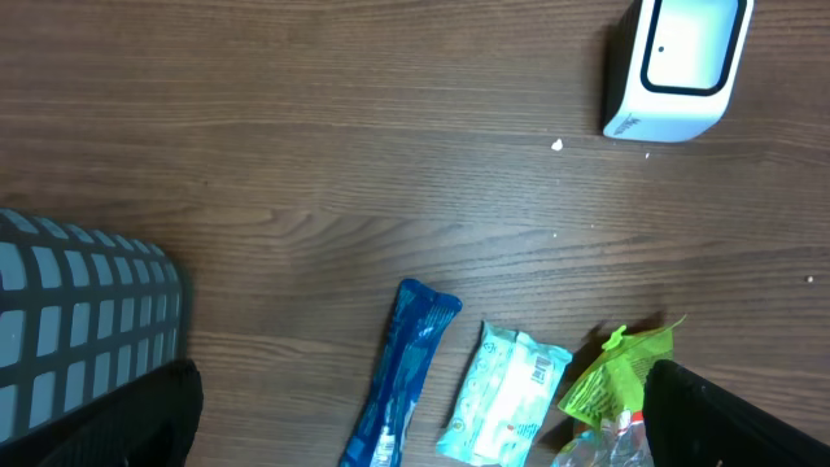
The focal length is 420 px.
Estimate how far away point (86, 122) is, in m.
0.427
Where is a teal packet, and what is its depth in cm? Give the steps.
Position in the image: (516, 369)
Edge pixels: (463, 385), (544, 417)
Size in the image = √((544 - 463)² + (417 - 385)²) = 87 px
Actual size ≈ 7.5 cm
Distance from the camera = focal length × actual size / size in the image = 420 × 7.5 / 87 = 36.2 cm
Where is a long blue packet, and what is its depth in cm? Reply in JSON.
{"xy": [428, 309], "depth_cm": 37.7}
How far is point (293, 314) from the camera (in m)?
0.411
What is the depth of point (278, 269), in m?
0.414
